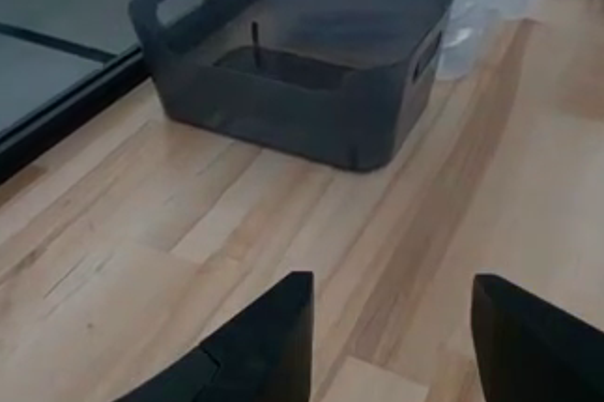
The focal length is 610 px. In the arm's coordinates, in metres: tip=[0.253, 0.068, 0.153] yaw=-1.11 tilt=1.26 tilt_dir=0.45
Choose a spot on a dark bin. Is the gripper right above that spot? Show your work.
Dark bin: pixel (290, 40)
Where the gripper would land: below the image
Error right in the image ≈ -0.054 m
Error up in the image ≈ 0.411 m
Image right, in the arm's axes = (cos(yaw), sin(yaw)) = (cos(-1.11), sin(-1.11)) = (0.445, -0.896)
Image up, in the arm's axes = (-sin(yaw), cos(yaw)) = (0.896, 0.445)
Move = error right × image right + error up × image up = -0.054 × (0.445, -0.896) + 0.411 × (0.896, 0.445) = (0.344, 0.231) m
Target = tip + move = (0.253, 0.068) + (0.344, 0.231) = (0.597, 0.299) m
Length of the move = √(0.344² + 0.231²) = 0.414 m
Lined up (within 0.02 m)? 0.414 ≥ 0.02, so no
